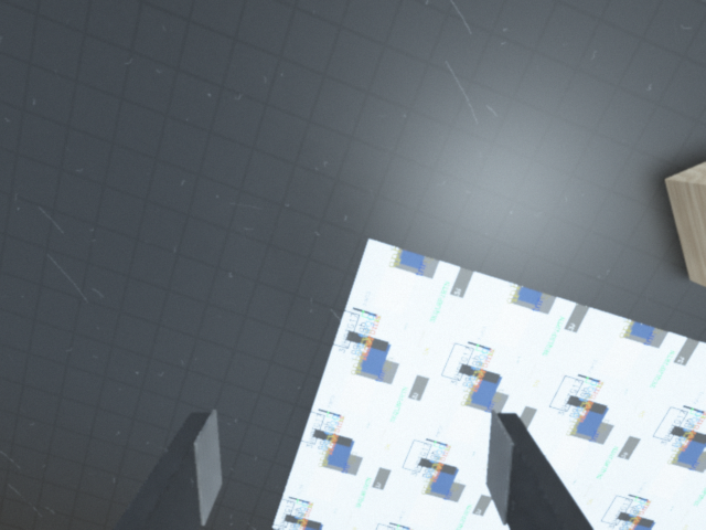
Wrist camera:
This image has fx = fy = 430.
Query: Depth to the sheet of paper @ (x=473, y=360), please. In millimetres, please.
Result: 254 mm.
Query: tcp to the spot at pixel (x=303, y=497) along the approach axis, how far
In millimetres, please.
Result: 135 mm.
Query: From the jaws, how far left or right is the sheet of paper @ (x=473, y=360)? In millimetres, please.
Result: 71 mm to the right.
